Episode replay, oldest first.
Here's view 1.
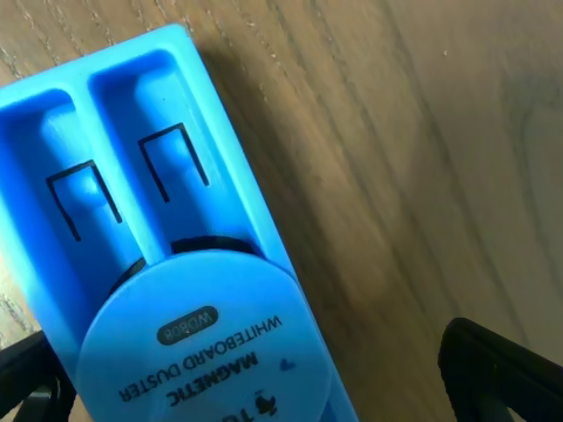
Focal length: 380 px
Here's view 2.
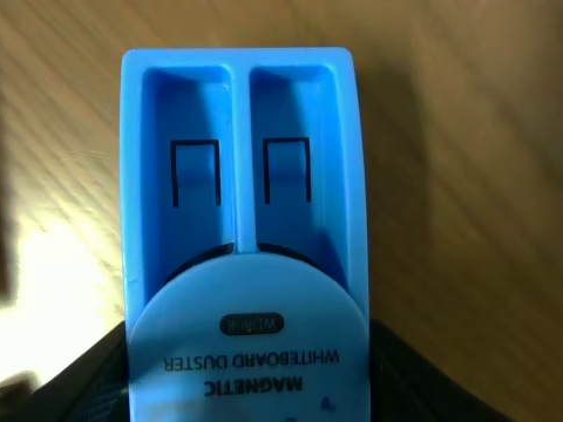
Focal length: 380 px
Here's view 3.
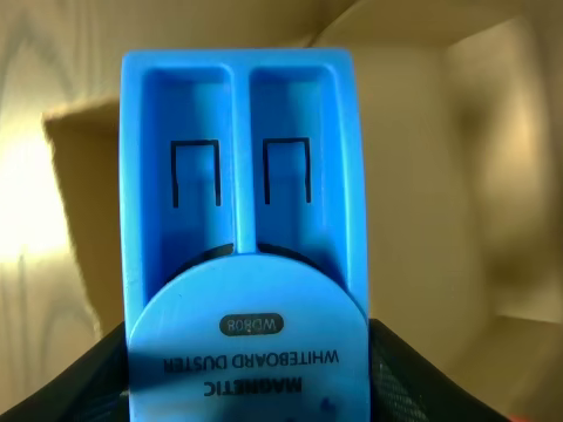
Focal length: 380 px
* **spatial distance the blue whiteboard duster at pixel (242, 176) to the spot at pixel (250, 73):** 0.9 inches
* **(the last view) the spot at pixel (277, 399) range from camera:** 3.0 inches
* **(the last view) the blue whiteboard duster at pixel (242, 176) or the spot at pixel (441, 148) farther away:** the spot at pixel (441, 148)
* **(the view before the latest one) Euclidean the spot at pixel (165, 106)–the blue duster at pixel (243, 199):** 1.2 inches
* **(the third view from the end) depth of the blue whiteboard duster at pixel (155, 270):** 3.0 inches
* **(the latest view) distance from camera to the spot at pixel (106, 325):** 7.6 inches
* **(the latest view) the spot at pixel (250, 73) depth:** 3.3 inches
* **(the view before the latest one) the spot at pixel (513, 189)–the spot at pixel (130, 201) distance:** 4.4 inches
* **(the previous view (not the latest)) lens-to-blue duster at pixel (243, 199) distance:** 3.1 inches
